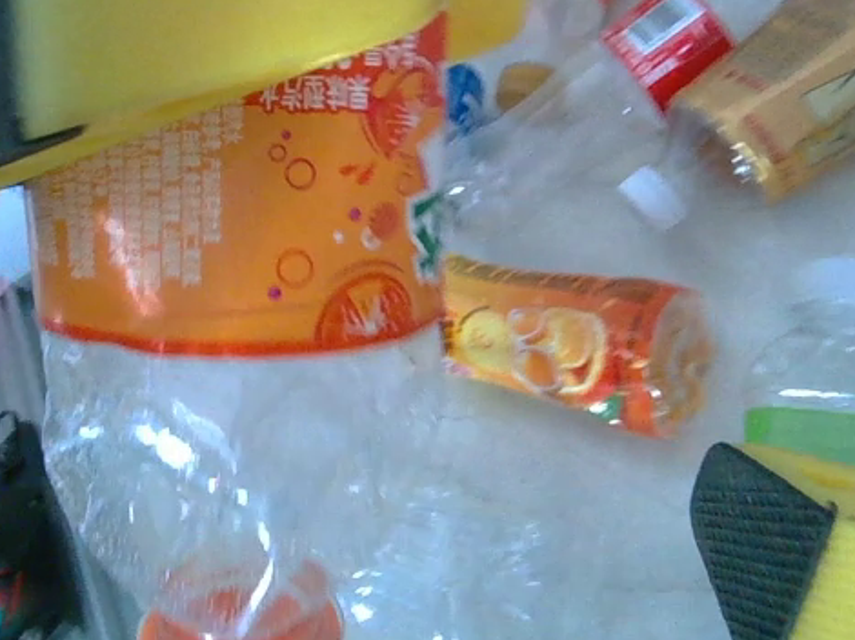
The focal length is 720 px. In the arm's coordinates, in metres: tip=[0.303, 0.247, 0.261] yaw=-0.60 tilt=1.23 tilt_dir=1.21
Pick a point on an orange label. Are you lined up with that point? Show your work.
Orange label: at (248, 217)
Going straight down, the gripper lands at: (339, 486)
Offset right in the picture ≈ 0.010 m (measured parallel to the ground, though from here the point appears left of the landing spot)
Offset up in the picture ≈ 0.019 m
Picture right, in the arm's axes = (cos(yaw), sin(yaw)) = (cos(-0.60), sin(-0.60)) = (0.825, -0.565)
Picture up, in the arm's axes = (-sin(yaw), cos(yaw)) = (0.565, 0.825)
Move = offset right × picture right + offset up × picture up = 0.010 × (0.825, -0.565) + 0.019 × (0.565, 0.825) = (0.019, 0.010) m
Goal = tip + move = (0.303, 0.247) + (0.019, 0.010) = (0.322, 0.257) m
Distance to move = √(0.019² + 0.010²) = 0.021 m
Lined up (within 0.02 m)? 0.021 ≥ 0.02, so no
